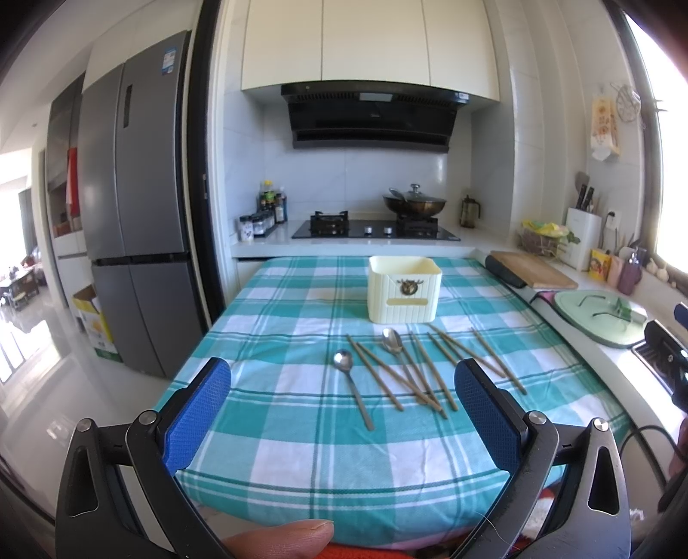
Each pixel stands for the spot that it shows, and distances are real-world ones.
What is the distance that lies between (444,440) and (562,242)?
1050mm

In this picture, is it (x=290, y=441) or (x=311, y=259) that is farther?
(x=311, y=259)

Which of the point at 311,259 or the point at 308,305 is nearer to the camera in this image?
the point at 308,305

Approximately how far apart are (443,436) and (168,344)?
1.386 m

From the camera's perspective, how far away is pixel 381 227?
129.8 centimetres

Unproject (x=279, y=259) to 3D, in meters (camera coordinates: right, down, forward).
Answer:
(-0.244, -0.099, 1.025)

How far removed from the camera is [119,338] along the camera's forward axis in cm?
122.0

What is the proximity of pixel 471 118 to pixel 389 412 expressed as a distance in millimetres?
1687

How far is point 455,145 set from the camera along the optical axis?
53.49 inches

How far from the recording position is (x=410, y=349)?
1.703ft

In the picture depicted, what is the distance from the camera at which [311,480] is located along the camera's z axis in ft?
0.857

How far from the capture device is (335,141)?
4.258 ft

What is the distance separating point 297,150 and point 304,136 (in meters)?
0.138

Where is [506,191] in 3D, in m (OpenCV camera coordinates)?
(0.795, -0.452, 1.049)

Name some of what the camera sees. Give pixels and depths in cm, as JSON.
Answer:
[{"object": "grey fridge", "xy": [133, 207], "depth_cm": 90.7}, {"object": "teal checked tablecloth", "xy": [301, 430], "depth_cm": 33.9}, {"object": "lidded wok", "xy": [414, 202], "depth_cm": 112.4}, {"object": "cream ribbed utensil box", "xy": [404, 288], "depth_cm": 57.0}]

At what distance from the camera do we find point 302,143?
1.313 meters

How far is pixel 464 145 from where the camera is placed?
1354 millimetres

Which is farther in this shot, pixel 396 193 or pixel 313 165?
pixel 313 165
